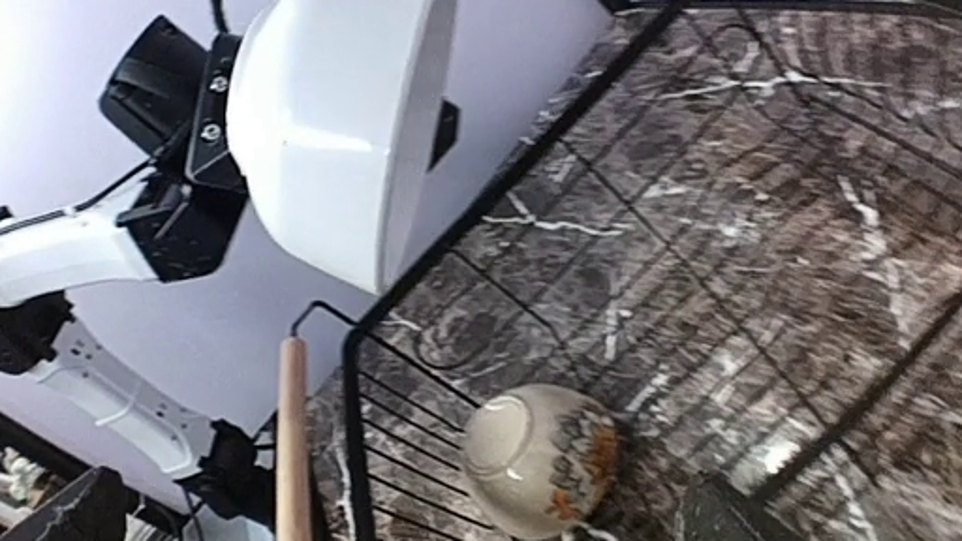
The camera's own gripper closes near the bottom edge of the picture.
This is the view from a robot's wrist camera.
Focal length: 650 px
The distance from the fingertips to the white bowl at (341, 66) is 4 inches.
